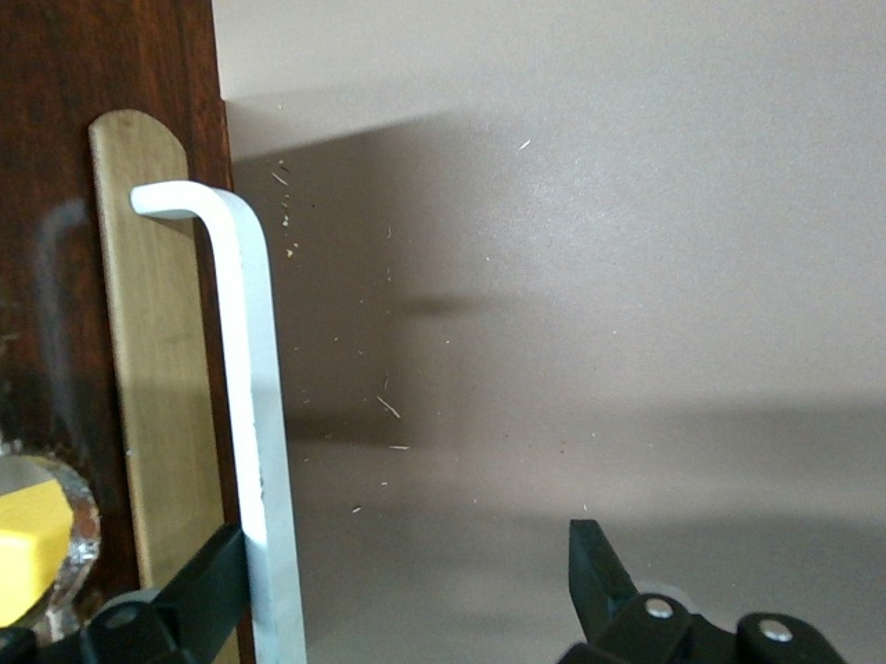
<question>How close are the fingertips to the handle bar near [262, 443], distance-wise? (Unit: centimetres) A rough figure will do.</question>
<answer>6 centimetres.</answer>
